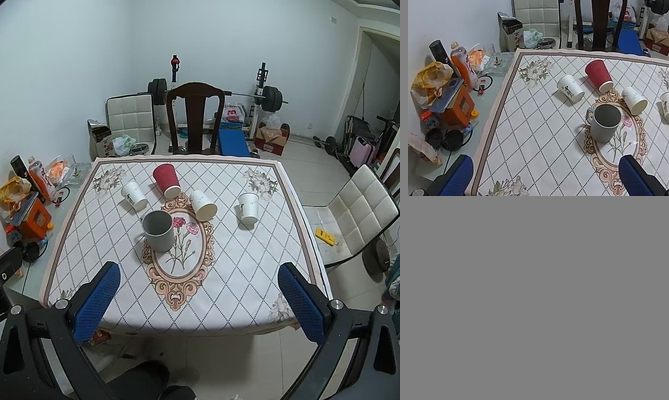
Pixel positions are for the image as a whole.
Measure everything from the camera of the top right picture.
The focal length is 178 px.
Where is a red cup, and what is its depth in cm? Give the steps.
Pixel: (598, 75)
Opposite edges: (591, 61), (607, 92)
Apparent span = √((607 − 591)² + (92 − 61)²) = 35 px
Physical span ≈ 13.2 cm
Depth = focal length × physical span ÷ apparent span = 178 × 13.2 ÷ 35 = 67.1 cm
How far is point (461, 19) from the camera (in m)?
0.763
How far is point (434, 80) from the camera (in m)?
0.563
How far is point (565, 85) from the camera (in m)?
0.631
